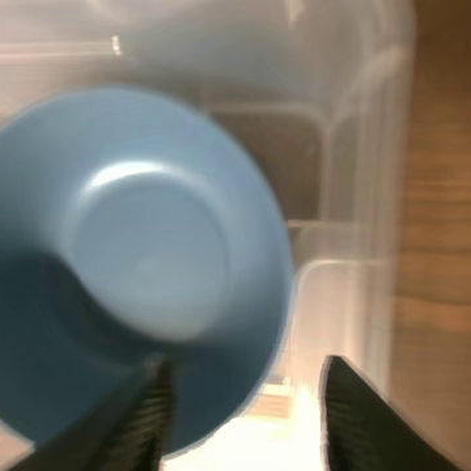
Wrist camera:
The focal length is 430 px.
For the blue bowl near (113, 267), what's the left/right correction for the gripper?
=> 3.3 inches left
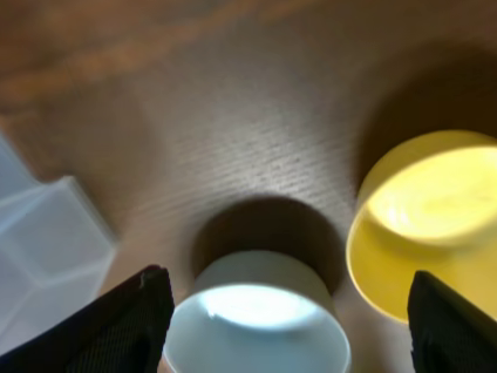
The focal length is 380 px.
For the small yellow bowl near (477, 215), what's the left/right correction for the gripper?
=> 4.7 inches right
